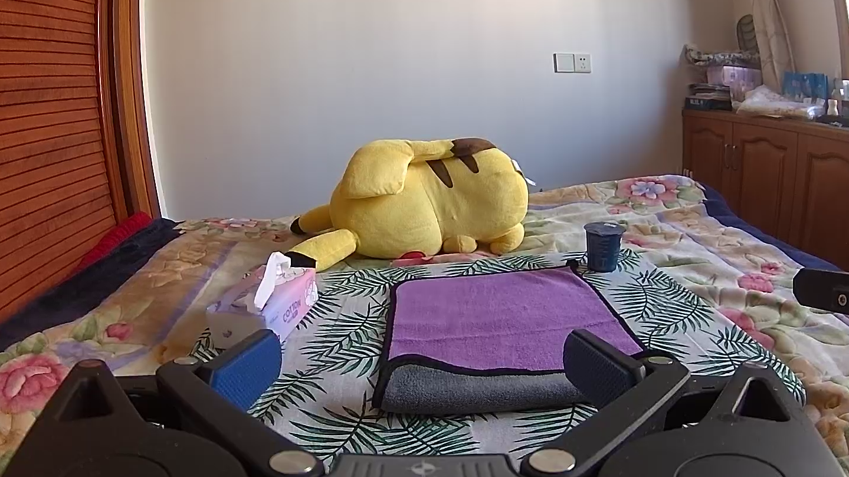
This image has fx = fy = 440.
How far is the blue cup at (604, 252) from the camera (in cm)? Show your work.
Actual span: about 8.0 cm
Endpoints: (604, 222), (604, 273)
Span in pixels = 273 - 222 = 51 px
Distance = focal length * actual span / span in pixels = 440 * 8.0 / 51 = 69.0 cm
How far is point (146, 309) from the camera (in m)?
0.580
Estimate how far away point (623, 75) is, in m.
1.747
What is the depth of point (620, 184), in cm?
113.3
